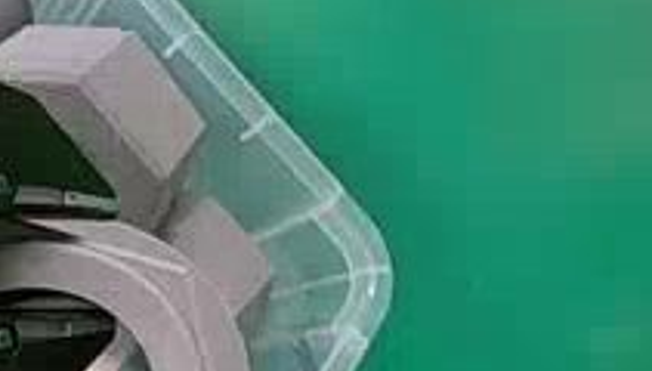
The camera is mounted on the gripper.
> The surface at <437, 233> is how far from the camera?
About 21.9in
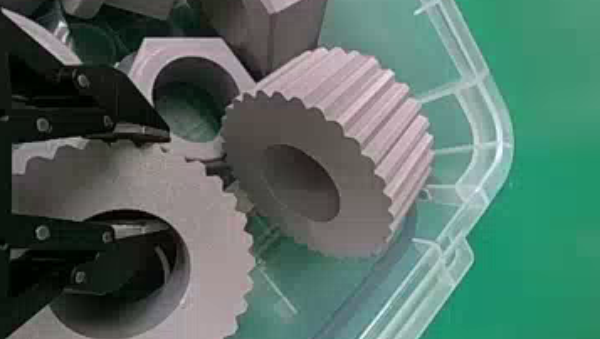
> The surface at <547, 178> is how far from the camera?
About 18.0in
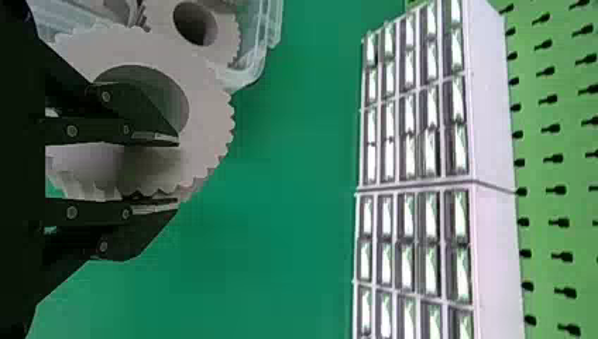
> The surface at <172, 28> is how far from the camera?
About 12.2in
